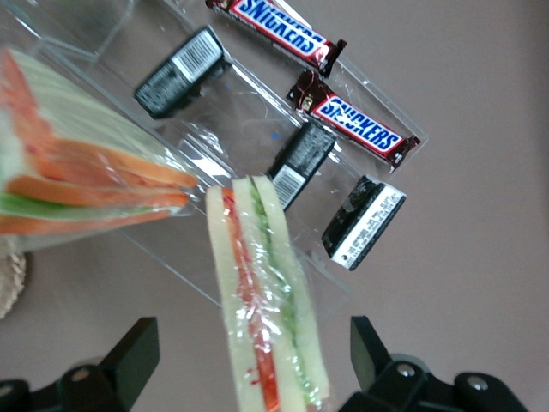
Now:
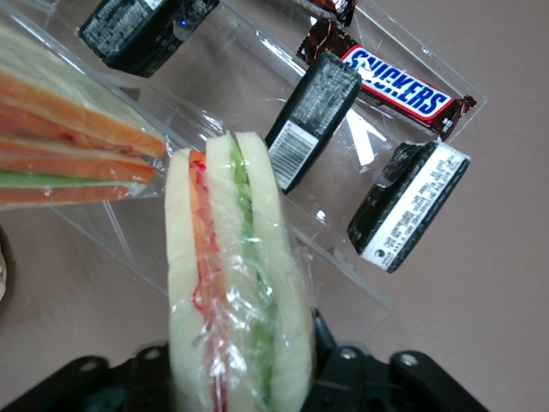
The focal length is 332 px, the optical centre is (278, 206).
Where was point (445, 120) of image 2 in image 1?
[397, 154]
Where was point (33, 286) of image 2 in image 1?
[49, 275]
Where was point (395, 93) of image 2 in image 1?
[360, 133]
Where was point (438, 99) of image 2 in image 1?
[392, 139]
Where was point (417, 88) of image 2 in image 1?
[377, 130]
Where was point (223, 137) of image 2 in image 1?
[244, 179]
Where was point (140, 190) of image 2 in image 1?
[176, 211]
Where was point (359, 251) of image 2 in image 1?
[330, 255]
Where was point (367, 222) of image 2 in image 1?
[336, 235]
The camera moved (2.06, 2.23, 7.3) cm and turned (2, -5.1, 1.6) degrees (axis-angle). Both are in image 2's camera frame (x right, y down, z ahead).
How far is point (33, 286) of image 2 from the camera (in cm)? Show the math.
Match in image 1: (49, 275)
Lens distortion: small
Corrected for the turn = (49, 275) rotated by (-2, 5.1, -1.6) degrees = (91, 289)
Disparity in x = 91 − 33 = 58 px
Pixels from centre = 91 − 278 = -187 px
Depth = (focal length × move right − pixels from centre × move ahead) / disparity = (332 × 2.06 − (-187) × 7.3) / 58 = (683.92 − (-1365.1)) / 58 = 2049.02 / 58 = 35.3 cm
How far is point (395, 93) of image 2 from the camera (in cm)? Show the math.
Match in image 1: (360, 133)
Lens distortion: small
Corrected for the turn = (360, 133) rotated by (-2, 5.1, -1.6) degrees = (389, 141)
Disparity in y = 141 − 93 = 48 px
Pixels from centre = 141 − 206 = -65 px
Depth = (focal length × move down − pixels from centre × move ahead) / disparity = (332 × 2.23 − (-65) × 7.3) / 48 = (740.36 − (-474.5)) / 48 = 1214.86 / 48 = 25.3 cm
